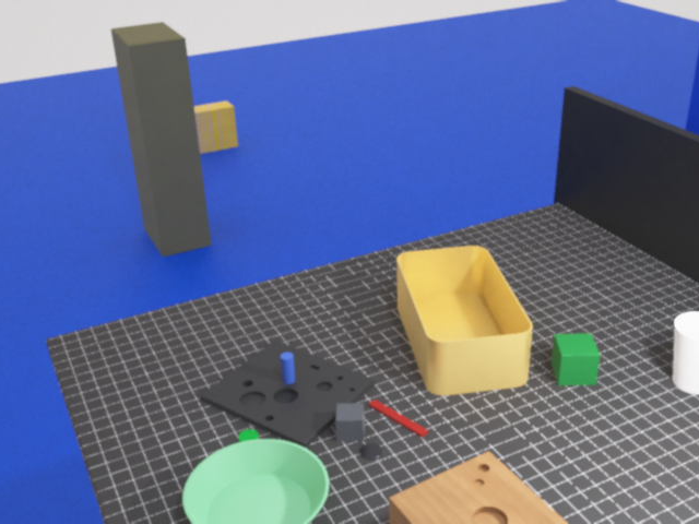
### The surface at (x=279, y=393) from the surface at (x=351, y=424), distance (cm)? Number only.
12.7

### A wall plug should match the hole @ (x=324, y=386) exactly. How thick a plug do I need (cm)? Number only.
2.0

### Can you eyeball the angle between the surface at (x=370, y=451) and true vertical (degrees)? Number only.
90

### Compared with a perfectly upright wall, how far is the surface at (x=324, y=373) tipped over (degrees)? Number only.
89

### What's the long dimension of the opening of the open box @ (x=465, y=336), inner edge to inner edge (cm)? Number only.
22.5

